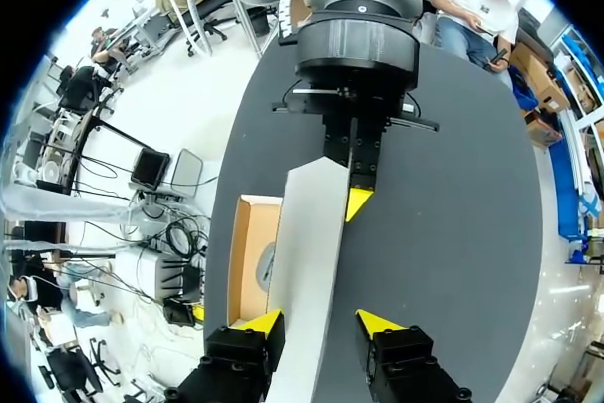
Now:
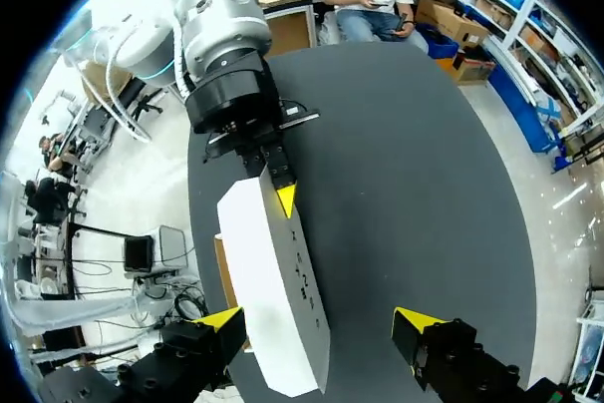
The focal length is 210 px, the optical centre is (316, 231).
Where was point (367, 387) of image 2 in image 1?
[331, 399]
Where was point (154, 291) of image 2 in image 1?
[152, 210]
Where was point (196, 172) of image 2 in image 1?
[250, 113]
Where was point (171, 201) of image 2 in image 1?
[203, 128]
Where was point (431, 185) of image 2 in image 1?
[477, 238]
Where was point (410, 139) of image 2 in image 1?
[477, 184]
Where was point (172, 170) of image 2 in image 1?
[217, 98]
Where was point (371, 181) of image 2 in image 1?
[428, 207]
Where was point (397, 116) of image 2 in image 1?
[475, 155]
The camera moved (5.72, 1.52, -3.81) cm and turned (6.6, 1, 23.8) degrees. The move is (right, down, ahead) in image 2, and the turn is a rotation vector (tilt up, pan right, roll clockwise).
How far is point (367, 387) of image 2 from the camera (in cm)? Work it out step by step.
Same point in image 1: (331, 399)
Lens distortion: too large to triangulate
Estimated depth ≈ 29.2 cm
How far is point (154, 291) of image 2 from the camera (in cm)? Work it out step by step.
Same point in image 1: (152, 210)
Lens distortion: too large to triangulate
Estimated depth ≈ 89.3 cm
